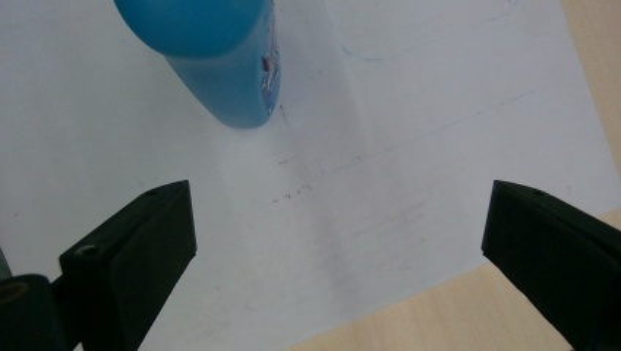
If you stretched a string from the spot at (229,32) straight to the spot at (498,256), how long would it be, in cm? ~10.7 cm
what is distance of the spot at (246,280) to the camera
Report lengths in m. ~0.254 m
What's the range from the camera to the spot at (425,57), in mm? ~268 mm
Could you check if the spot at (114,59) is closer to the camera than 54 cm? yep
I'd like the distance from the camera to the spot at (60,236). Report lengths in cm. ~24.2 cm
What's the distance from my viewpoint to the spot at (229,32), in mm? ~101 mm
